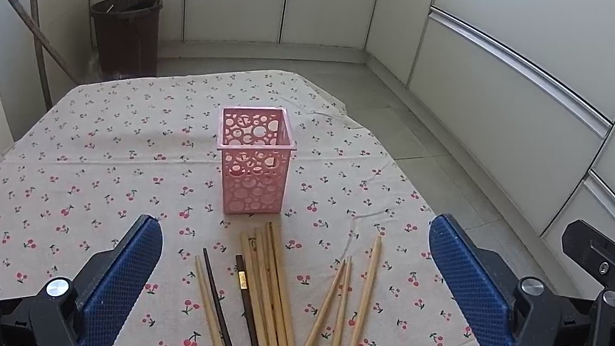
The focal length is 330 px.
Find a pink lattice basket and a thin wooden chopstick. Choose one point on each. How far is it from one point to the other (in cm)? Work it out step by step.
Pink lattice basket: pixel (251, 131), depth ~ 38.3 cm
Thin wooden chopstick: pixel (376, 247), depth ~ 34.9 cm
Gap across the image ~ 19.3 cm
Depth gap = 38.3 - 34.9 = 3.4 cm
Distance = sqrt(gap across the image**2 + depth gap**2) = sqrt(19.3**2 + 3.4**2) = 19.6 cm
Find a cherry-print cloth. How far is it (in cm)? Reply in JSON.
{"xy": [120, 150], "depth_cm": 41.8}
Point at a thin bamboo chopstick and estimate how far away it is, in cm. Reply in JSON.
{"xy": [346, 278], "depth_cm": 30.9}
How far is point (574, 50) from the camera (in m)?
0.517
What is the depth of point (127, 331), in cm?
22.2
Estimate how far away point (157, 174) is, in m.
0.397
